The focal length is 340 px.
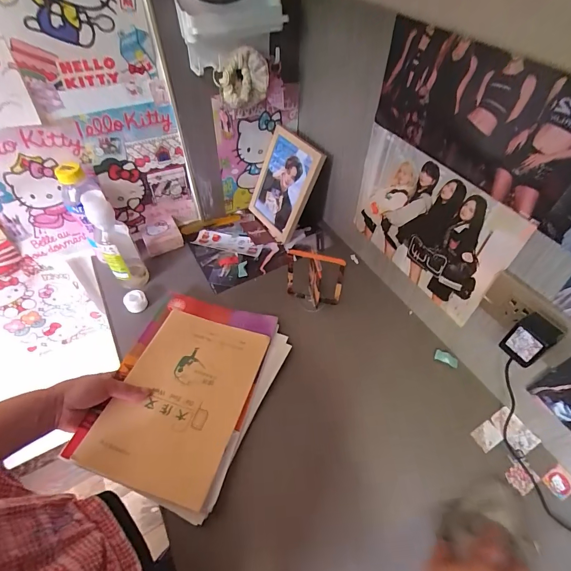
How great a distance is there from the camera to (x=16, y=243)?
24.25 inches

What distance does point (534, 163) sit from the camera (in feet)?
1.144

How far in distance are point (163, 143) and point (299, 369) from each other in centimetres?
47.9

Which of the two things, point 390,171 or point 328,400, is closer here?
point 390,171

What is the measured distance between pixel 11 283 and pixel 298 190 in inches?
23.07

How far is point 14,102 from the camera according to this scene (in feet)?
1.540

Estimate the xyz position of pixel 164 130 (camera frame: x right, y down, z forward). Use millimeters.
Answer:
(-209, -268, 586)

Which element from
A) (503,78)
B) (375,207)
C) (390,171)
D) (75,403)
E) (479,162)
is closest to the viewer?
(503,78)

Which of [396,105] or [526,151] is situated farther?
[396,105]

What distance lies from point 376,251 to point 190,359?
39.6 centimetres

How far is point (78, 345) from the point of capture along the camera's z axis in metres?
0.853

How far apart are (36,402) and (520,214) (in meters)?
0.628

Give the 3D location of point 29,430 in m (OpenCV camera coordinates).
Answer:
(-0.319, 0.182, 0.423)

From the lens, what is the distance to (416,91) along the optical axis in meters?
0.437

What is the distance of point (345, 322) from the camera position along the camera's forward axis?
66.0cm

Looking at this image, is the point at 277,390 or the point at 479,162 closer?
the point at 479,162

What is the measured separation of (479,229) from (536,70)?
0.586 feet

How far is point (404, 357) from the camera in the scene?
1.969ft

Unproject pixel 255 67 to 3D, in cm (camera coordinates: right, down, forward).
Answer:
(-4.8, -34.5, 53.6)

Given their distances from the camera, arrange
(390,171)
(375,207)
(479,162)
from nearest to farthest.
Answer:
(479,162) < (390,171) < (375,207)

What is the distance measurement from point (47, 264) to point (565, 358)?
854 millimetres

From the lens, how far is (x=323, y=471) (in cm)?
53.8

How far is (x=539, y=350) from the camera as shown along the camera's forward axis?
39.0 cm
